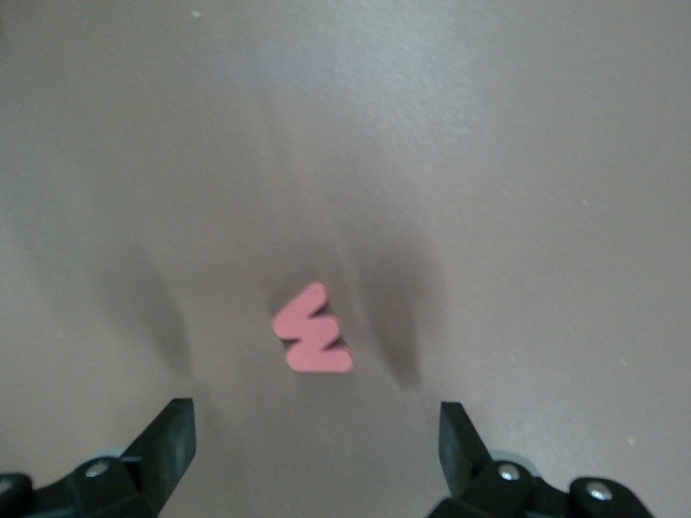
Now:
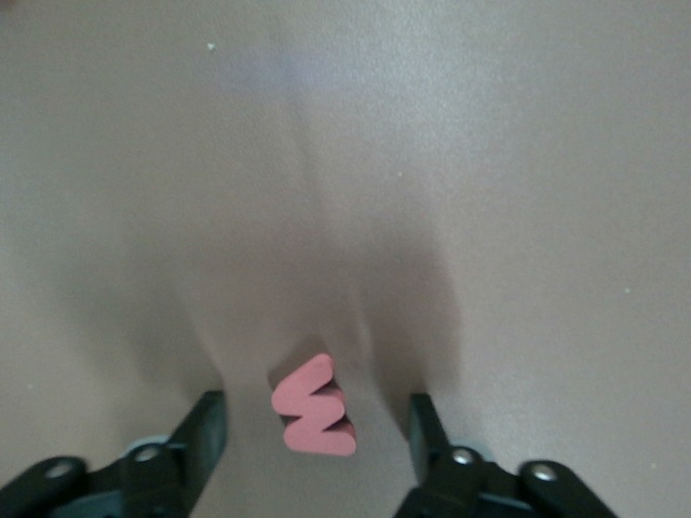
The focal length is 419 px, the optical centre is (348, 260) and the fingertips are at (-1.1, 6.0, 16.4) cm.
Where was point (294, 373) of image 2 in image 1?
[291, 302]
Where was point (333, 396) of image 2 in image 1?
[328, 318]
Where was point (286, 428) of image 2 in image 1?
[288, 351]
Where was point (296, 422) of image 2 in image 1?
[297, 344]
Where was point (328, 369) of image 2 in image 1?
[322, 294]
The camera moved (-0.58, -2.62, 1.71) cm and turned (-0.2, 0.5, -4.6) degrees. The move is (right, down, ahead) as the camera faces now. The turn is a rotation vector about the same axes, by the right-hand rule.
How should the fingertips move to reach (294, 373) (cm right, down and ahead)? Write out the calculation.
In image 1: (291, 302)
Lens distortion: small
Without the rotation = (291, 302) rotated by (0.2, -0.5, 4.6) degrees = (284, 296)
Disparity in y = 296 - 373 = -77 px
Pixels from centre = 296 - 260 = 36 px
Depth = (focal length × move down - pixels from centre × move ahead) / disparity = (419 × (-2.62) - 36 × 1.71) / (-77) = (-1097.78 - 61.56) / (-77) = -1159.34 / (-77) = 15.1 cm
Right of the camera = (x - centre x) × depth / focal length = (294 - 348) × 15.1 / 419 = -1.9 cm
Down from the camera = (y - centre y) × depth / focal length = (373 - 260) × 15.1 / 419 = 4.1 cm
From the fingertips = (right, down, depth) - fingertips = (-1.9, 4.1, 15.1) - (-1.1, 6.0, 16.4) = (-0.8, -1.9, -1.3) cm
Between the fingers? no
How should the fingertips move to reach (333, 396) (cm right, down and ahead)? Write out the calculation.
In image 1: (328, 318)
Lens distortion: small
Without the rotation = (328, 318) rotated by (0.2, -0.5, 4.6) degrees = (320, 315)
Disparity in y = 315 - 396 = -81 px
Pixels from centre = 315 - 260 = 55 px
Depth = (focal length × move down - pixels from centre × move ahead) / disparity = (419 × (-2.62) - 55 × 1.71) / (-81) = (-1097.78 - 94.05) / (-81) = -1191.83 / (-81) = 14.7 cm
Right of the camera = (x - centre x) × depth / focal length = (333 - 348) × 14.7 / 419 = -0.5 cm
Down from the camera = (y - centre y) × depth / focal length = (396 - 260) × 14.7 / 419 = 4.8 cm
From the fingertips = (right, down, depth) - fingertips = (-0.5, 4.8, 14.7) - (-1.1, 6.0, 16.4) = (0.6, -1.2, -1.7) cm
Between the fingers? maybe
